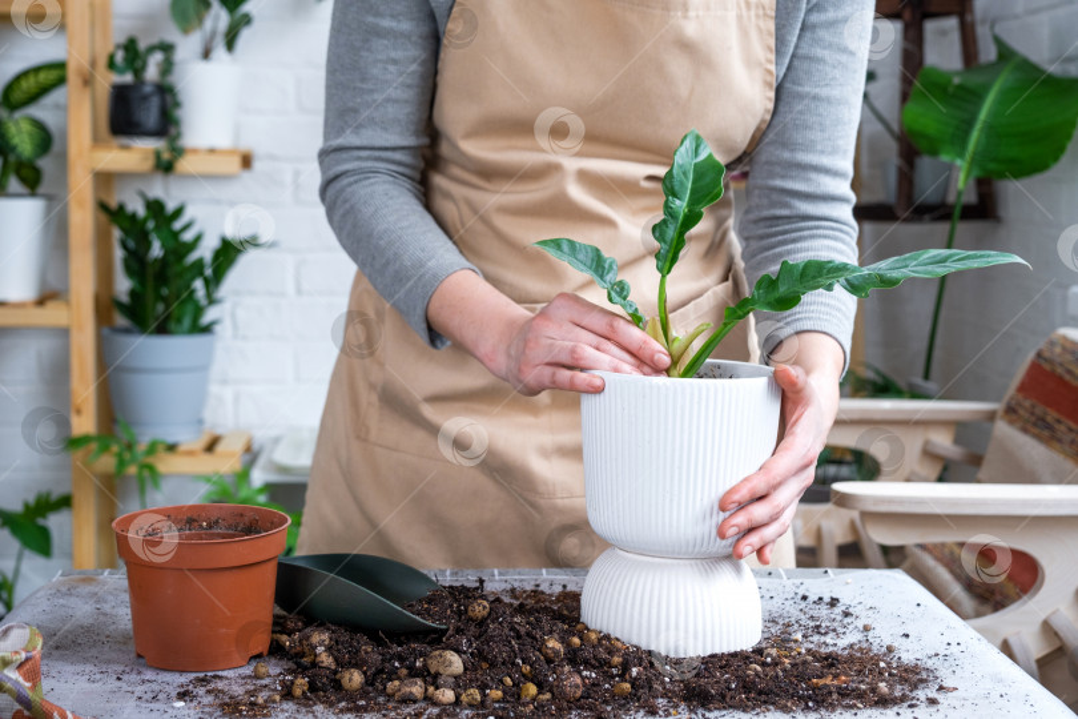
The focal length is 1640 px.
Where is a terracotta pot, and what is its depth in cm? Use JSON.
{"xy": [201, 582], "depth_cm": 111.5}
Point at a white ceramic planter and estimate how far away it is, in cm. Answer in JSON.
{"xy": [674, 505], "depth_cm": 113.8}
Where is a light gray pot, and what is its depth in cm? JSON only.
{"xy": [159, 381], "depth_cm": 253.7}
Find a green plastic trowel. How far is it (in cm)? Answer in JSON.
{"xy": [353, 591], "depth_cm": 116.8}
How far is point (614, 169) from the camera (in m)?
1.45
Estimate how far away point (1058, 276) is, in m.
2.58
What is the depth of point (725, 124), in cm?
145.1
